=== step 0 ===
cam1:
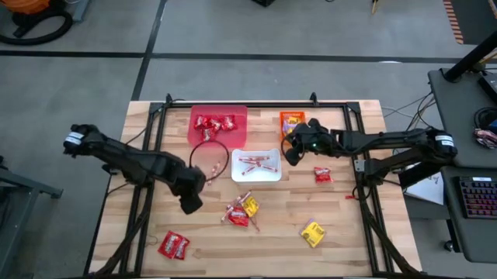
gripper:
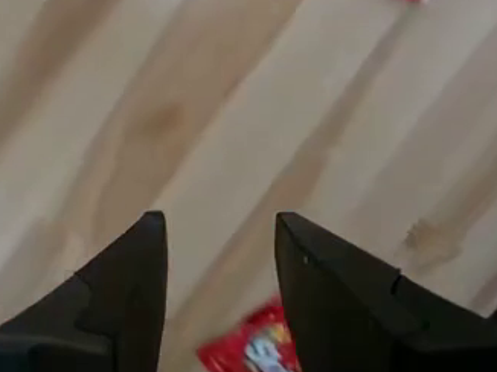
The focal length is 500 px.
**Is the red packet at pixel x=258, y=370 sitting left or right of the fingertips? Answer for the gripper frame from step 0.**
right

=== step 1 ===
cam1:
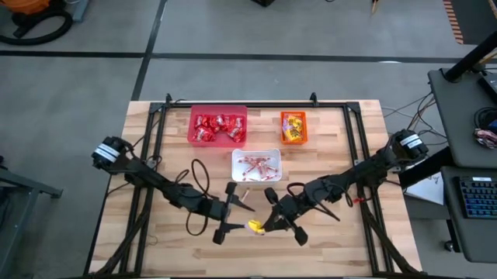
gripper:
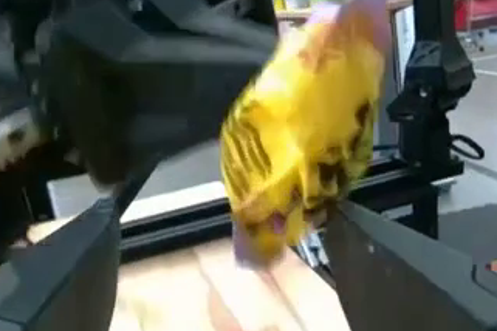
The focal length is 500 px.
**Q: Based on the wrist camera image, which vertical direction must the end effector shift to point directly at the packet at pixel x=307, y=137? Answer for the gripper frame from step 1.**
up

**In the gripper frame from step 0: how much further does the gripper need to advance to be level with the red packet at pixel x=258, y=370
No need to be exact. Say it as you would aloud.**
twelve centimetres

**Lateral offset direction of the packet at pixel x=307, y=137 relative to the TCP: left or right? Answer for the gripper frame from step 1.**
right

